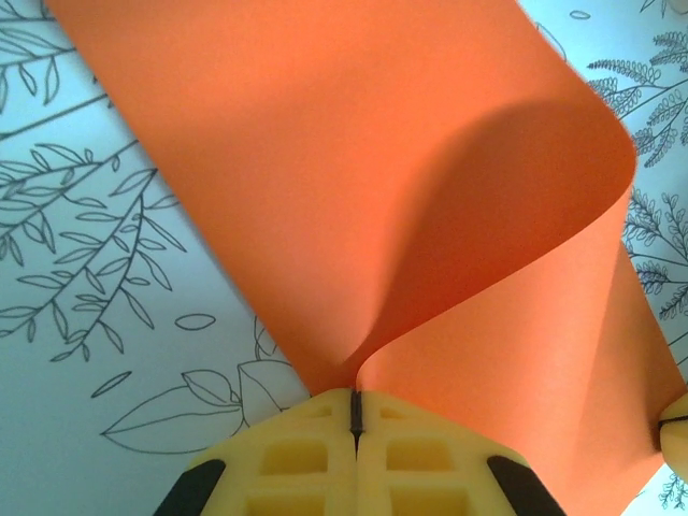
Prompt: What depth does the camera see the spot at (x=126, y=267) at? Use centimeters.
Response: That's 8.0 cm.

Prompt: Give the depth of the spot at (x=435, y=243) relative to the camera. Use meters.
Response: That's 0.100 m.

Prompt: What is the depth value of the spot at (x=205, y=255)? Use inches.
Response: Close to 3.3 in.

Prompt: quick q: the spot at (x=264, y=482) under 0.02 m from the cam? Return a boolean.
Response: False

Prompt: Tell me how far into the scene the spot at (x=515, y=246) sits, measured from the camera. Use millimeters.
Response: About 105 mm.

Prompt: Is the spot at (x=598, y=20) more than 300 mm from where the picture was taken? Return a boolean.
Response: False

